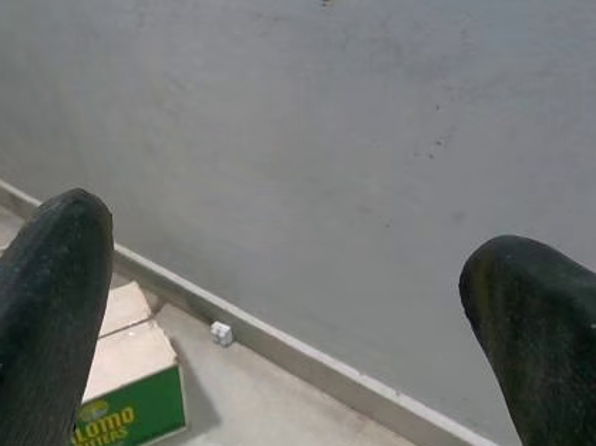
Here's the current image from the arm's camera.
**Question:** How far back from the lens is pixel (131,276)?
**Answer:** Maybe 114.9 cm.

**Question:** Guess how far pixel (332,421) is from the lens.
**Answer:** Looks like 93.2 cm.

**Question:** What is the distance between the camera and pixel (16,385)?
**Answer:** Pixel (16,385) sits about 6.2 cm away.

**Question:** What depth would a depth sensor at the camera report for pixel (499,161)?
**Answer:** Close to 57.4 cm.

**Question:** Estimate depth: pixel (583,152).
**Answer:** Estimated at 52.4 cm.

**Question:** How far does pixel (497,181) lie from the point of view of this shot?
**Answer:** Estimated at 58.7 cm.

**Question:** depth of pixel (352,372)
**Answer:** Around 91.0 cm.

